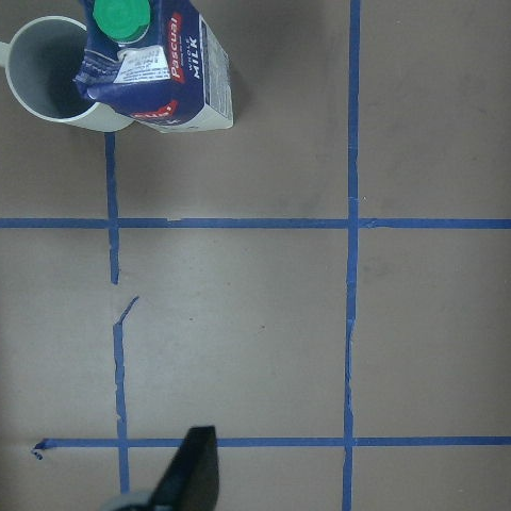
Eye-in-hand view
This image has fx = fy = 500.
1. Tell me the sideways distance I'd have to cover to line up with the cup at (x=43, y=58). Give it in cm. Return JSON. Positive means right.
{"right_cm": -26.0}
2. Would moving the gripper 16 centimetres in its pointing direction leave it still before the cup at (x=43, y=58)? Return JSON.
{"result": true}
